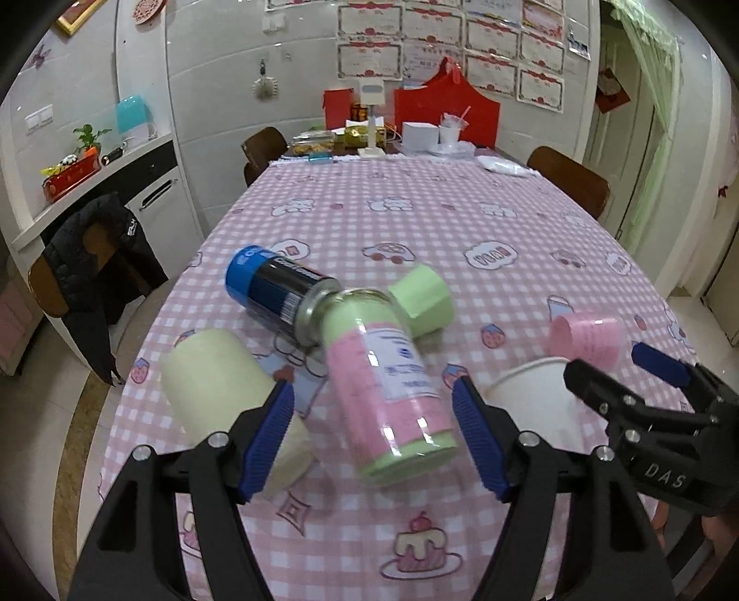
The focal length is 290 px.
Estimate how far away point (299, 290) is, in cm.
22.4
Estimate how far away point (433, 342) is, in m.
0.267
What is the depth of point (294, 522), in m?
0.151
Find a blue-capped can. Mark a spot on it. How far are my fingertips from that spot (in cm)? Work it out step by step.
Where the fingertips would meet: at (372, 384), depth ≈ 13.1 cm
Blue-capped can: at (286, 293), depth ≈ 22.6 cm
Forward = object depth − fingertip depth = 22.6 − 13.1 = 9.5 cm
Right of the fingertips ≈ -7.0 cm
Down from the fingertips ≈ -4.8 cm
Straight-line distance = √(forward² + right² + down²) = √(9.5² + (-7.0)² + (-4.8)²) = 12.7 cm
